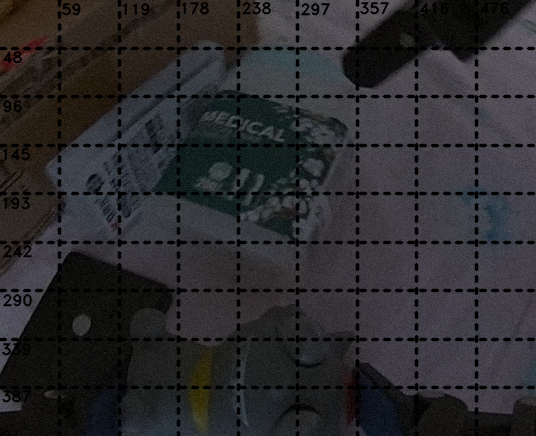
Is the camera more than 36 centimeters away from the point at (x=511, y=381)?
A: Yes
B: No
B
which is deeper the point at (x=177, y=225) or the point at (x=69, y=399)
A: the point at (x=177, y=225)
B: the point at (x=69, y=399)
A
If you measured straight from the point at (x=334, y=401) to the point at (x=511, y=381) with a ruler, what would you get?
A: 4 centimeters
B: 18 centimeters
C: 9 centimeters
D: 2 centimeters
C
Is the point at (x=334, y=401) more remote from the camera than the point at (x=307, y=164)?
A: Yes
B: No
B
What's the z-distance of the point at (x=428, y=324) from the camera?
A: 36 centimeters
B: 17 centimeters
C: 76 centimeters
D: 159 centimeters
B
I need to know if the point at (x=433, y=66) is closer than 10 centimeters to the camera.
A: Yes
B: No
B
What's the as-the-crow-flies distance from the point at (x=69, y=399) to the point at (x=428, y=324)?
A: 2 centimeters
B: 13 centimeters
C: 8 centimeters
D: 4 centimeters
B
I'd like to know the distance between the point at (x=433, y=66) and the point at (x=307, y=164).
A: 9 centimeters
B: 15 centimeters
B
